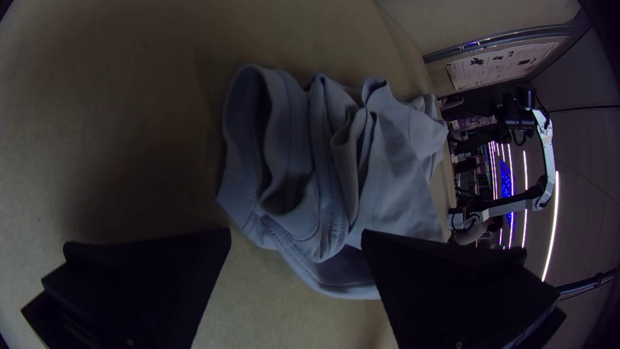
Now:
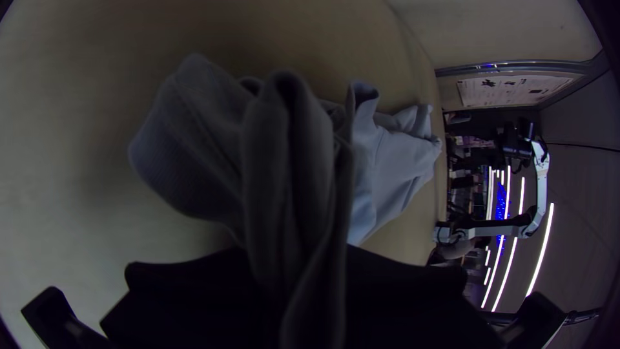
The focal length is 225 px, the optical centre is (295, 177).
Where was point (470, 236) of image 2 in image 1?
[484, 218]
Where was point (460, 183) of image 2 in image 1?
[463, 166]
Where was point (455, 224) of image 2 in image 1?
[468, 208]
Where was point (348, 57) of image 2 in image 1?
[337, 47]
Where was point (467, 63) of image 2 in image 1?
[452, 44]
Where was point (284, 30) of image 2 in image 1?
[265, 24]
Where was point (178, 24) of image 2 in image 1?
[148, 28]
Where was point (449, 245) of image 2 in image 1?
[463, 232]
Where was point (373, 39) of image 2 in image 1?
[359, 29]
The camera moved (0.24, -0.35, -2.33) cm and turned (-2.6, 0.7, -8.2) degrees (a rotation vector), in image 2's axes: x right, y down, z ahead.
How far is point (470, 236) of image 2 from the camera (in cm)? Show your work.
Match in image 1: (484, 218)
Lens distortion: too large to triangulate
Depth ≈ 56.5 cm
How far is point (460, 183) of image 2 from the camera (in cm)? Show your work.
Match in image 1: (463, 166)
Lens distortion: too large to triangulate
Depth ≈ 171.7 cm
